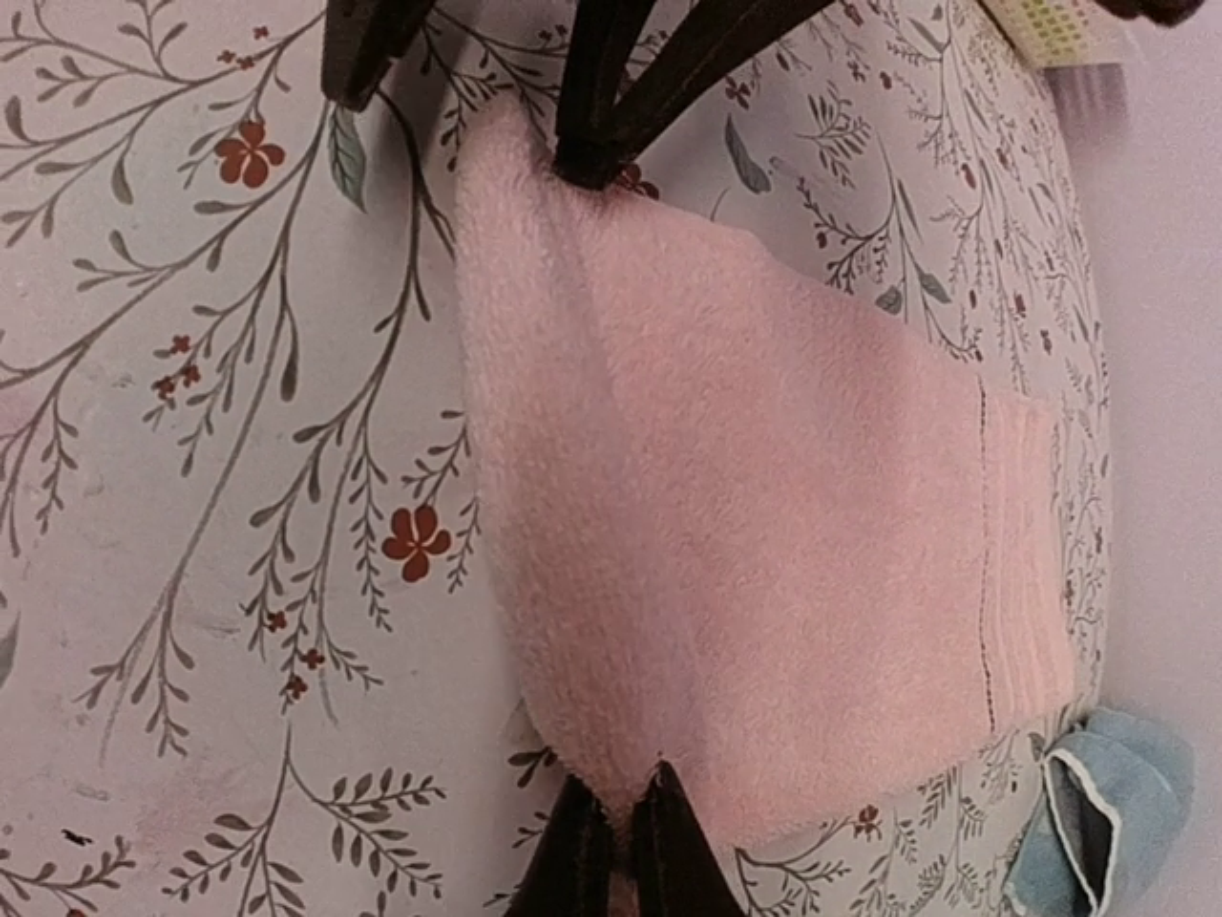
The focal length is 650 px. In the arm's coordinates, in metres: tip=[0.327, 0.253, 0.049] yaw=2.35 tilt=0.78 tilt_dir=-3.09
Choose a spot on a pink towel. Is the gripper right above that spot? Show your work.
Pink towel: pixel (766, 516)
Where the gripper would land: (510, 721)
Offset right in the picture ≈ 0.070 m
Offset up in the picture ≈ 0.044 m
Picture right, in the arm's axes = (cos(yaw), sin(yaw)) = (cos(2.35), sin(2.35)) = (-0.703, 0.711)
Picture up, in the arm's axes = (-sin(yaw), cos(yaw)) = (-0.711, -0.703)
Move = offset right * picture right + offset up * picture up = 0.070 * (-0.703, 0.711) + 0.044 * (-0.711, -0.703) = (-0.080, 0.019) m
Goal = tip + move = (0.327, 0.253) + (-0.080, 0.019) = (0.247, 0.272) m
Length of the move = sqrt((-0.080)^2 + 0.019^2) = 0.082 m
Lined up (within 0.02 m)? 0.082 >= 0.02, so no
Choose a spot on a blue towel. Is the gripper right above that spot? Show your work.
Blue towel: pixel (1110, 820)
Where the gripper would land: (510, 721)
Offset right in the picture ≈ 0.316 m
Offset up in the picture ≈ -0.136 m
Picture right, in the arm's axes = (cos(yaw), sin(yaw)) = (cos(2.35), sin(2.35)) = (-0.703, 0.711)
Picture up, in the arm's axes = (-sin(yaw), cos(yaw)) = (-0.711, -0.703)
Move = offset right * picture right + offset up * picture up = 0.316 * (-0.703, 0.711) + (-0.136) * (-0.711, -0.703) = (-0.125, 0.320) m
Goal = tip + move = (0.327, 0.253) + (-0.125, 0.320) = (0.202, 0.573) m
Length of the move = sqrt((-0.125)^2 + 0.320^2) = 0.344 m
Lined up (within 0.02 m)? 0.344 >= 0.02, so no
